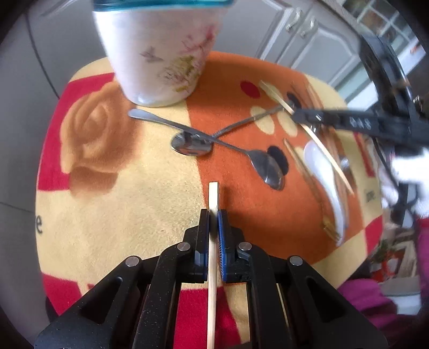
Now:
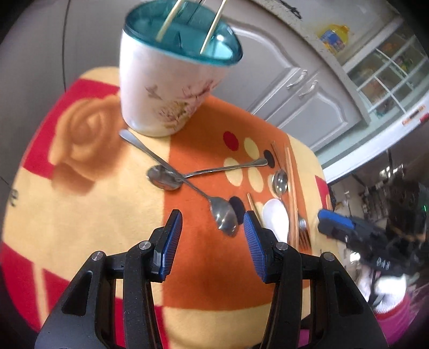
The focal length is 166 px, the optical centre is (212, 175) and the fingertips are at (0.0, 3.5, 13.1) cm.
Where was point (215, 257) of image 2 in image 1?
[270, 217]
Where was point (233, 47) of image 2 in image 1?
out of view
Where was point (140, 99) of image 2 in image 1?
[139, 70]
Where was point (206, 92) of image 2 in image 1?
[210, 40]
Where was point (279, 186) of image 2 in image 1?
[312, 127]
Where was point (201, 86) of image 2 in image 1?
[202, 32]
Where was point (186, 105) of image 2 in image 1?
[192, 59]
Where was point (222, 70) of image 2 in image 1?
[221, 11]
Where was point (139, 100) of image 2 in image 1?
[139, 71]
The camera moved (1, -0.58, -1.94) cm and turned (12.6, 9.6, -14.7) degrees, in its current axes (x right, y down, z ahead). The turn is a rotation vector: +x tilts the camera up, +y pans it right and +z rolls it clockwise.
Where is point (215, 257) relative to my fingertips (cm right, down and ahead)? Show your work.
In image 1: (270, 217)
Lens distortion: too large to triangulate
Depth ≈ 16.0 cm
Right of the camera ≈ 0.4 cm
Down from the camera ≈ 8.6 cm
Offset = (right, down, depth) - fingertips = (0.4, 8.6, 16.0) - (0.0, 3.5, 13.1) = (0.4, 5.1, 2.9) cm
Between the fingers? no
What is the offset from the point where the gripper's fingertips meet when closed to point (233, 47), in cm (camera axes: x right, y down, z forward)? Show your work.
In image 1: out of view, so can't triangulate
Depth ≈ 13.7 cm
Right of the camera ≈ 2.3 cm
Down from the camera ≈ -13.8 cm
Offset = (right, down, depth) - fingertips = (2.3, -13.8, 13.7) - (0.0, 3.5, 13.1) = (2.3, -17.3, 0.6) cm
Between the fingers? no
